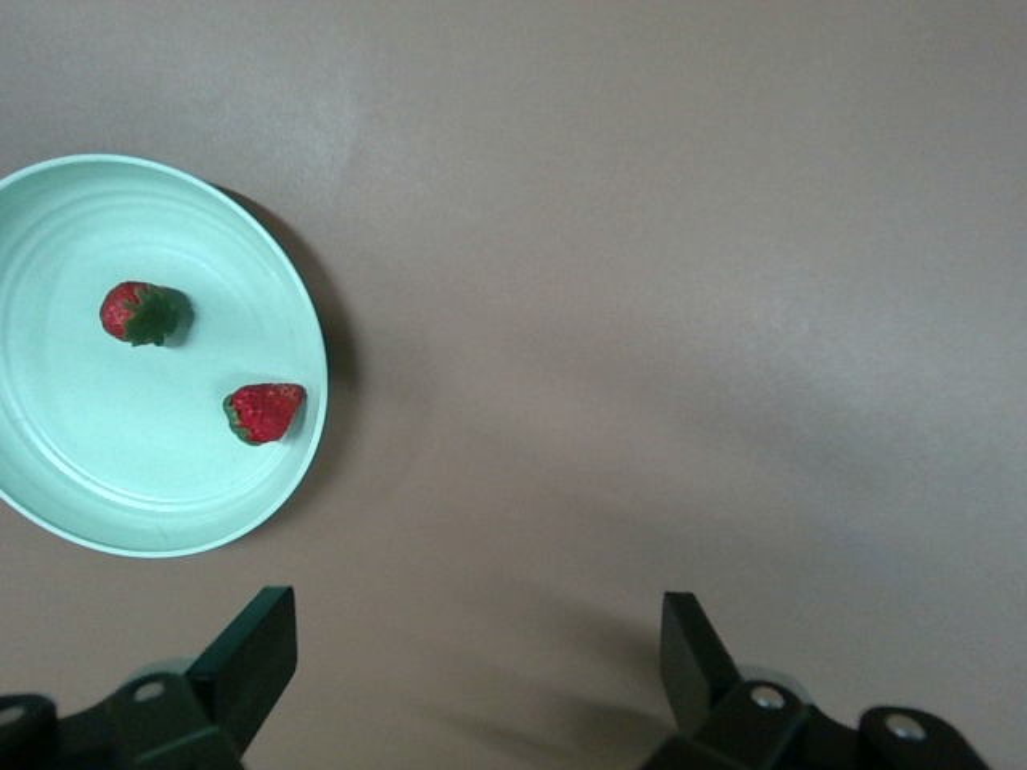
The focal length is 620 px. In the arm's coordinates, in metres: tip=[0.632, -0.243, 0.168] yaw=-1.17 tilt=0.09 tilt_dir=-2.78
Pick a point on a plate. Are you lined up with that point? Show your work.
Plate: at (98, 433)
Going straight down, the gripper lands at: (500, 452)
Error right in the image ≈ -0.214 m
Error up in the image ≈ 0.013 m
Image right, in the arm's axes = (cos(yaw), sin(yaw)) = (cos(-1.17), sin(-1.17)) = (0.390, -0.921)
Image up, in the arm's axes = (-sin(yaw), cos(yaw)) = (0.921, 0.390)
Move = error right × image right + error up × image up = -0.214 × (0.390, -0.921) + 0.013 × (0.921, 0.390) = (-0.071, 0.202) m
Goal = tip + move = (0.632, -0.243) + (-0.071, 0.202) = (0.561, -0.041) m
Distance to move = √((-0.071)² + 0.202²) = 0.214 m
Lined up (within 0.02 m)? 0.214 ≥ 0.02, so no
